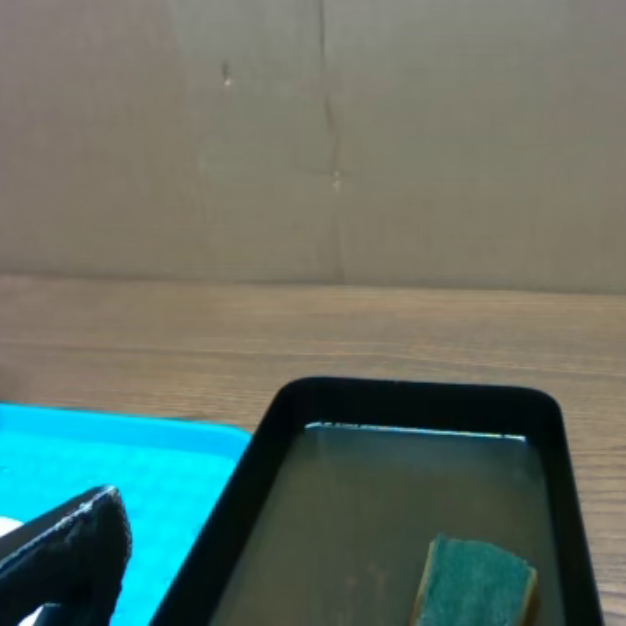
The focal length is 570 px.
(1) Of right or left, which half of the picture lacks the sponge?
Solution: left
(2) Of the two upright gridlines in a rule-of-thirds overlay, which one, left or right, is closer to the sponge?
Solution: right
